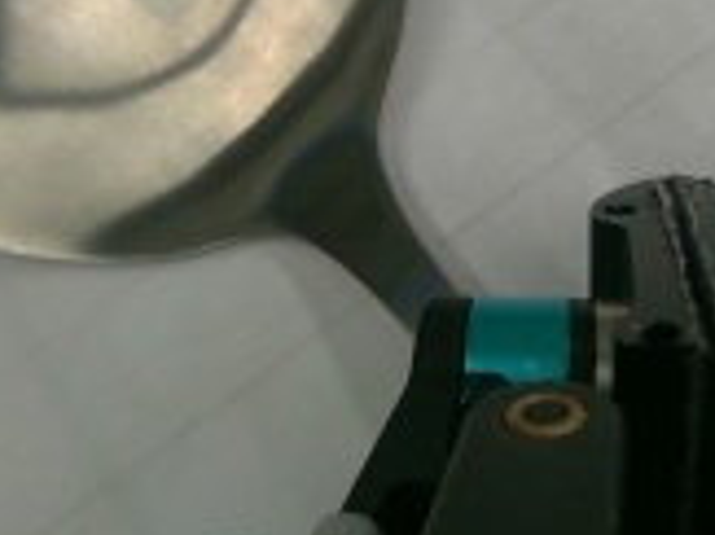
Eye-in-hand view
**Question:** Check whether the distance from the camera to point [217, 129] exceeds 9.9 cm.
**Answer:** yes

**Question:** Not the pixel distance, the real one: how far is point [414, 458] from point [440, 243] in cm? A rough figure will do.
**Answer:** 5 cm

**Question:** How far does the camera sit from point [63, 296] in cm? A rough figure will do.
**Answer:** 13 cm

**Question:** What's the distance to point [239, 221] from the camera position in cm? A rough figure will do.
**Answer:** 13 cm

